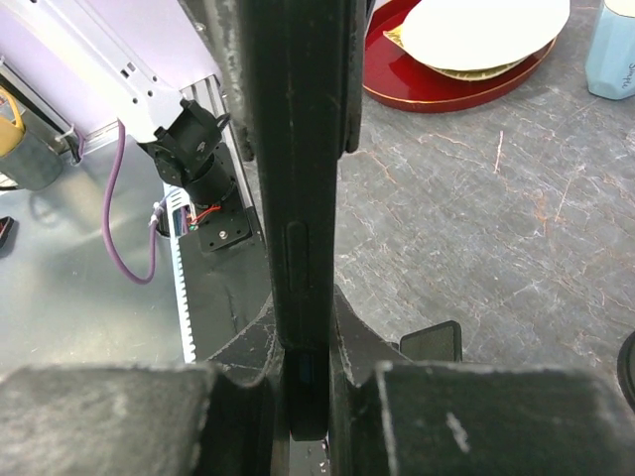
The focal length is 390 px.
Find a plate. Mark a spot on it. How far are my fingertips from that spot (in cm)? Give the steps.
Where the fingertips would meet: at (310, 293), depth ≈ 14.9 cm
Plate: at (459, 35), depth ≈ 54.6 cm
Forward = object depth − fingertip depth = 54.6 − 14.9 = 39.7 cm
Right of the fingertips ≈ 20.7 cm
Down from the fingertips ≈ -31.0 cm
Distance = √(forward² + right² + down²) = √(39.7² + 20.7² + (-31.0)²) = 54.5 cm
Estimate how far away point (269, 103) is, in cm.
5.7
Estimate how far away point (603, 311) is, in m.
0.352
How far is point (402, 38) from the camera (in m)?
0.541
